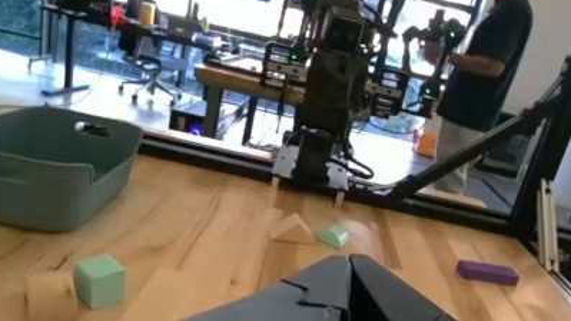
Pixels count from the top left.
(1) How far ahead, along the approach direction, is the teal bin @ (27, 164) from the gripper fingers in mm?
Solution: 310
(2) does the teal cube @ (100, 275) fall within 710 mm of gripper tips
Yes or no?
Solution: Yes.
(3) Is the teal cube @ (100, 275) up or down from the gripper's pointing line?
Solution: down
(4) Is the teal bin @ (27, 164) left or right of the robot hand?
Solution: left
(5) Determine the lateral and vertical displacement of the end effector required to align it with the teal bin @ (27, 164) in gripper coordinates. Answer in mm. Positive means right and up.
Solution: (-264, -62)
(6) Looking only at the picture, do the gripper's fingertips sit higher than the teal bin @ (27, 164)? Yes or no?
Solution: No.
